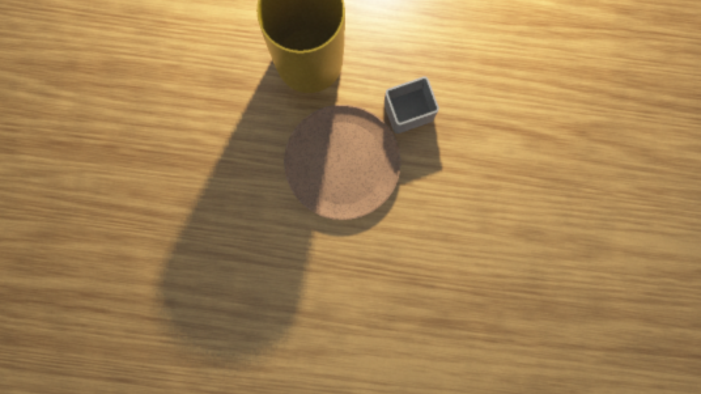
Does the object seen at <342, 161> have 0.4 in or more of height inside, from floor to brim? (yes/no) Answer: yes
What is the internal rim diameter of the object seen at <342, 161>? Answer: 7.3 in
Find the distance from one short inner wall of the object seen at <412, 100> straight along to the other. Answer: 2.6 in
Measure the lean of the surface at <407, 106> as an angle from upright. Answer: 90 deg
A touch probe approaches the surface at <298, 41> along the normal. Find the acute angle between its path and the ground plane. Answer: 89 deg
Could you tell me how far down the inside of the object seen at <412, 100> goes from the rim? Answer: 2.3 in
